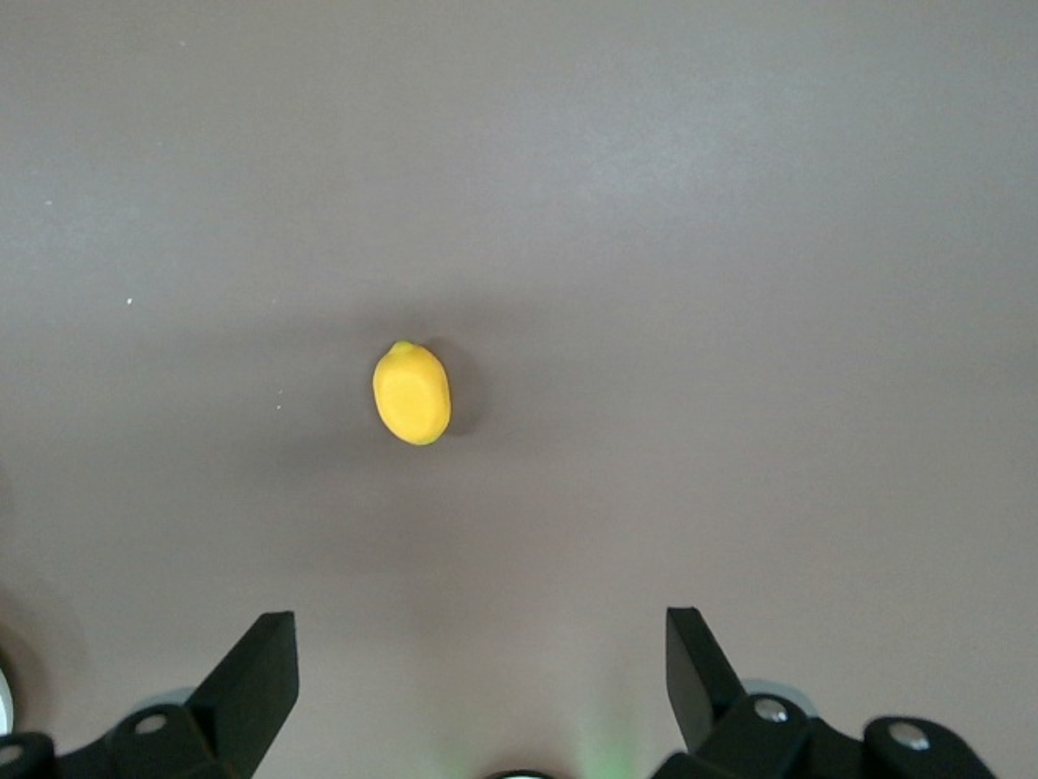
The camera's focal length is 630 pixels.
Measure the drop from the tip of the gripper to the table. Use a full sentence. The tool tip's height over the table is 16.1 in.
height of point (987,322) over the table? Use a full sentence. Measured up from the table, point (987,322) is at 0.0 in.
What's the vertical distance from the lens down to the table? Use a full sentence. The camera is 21.7 in above the table.
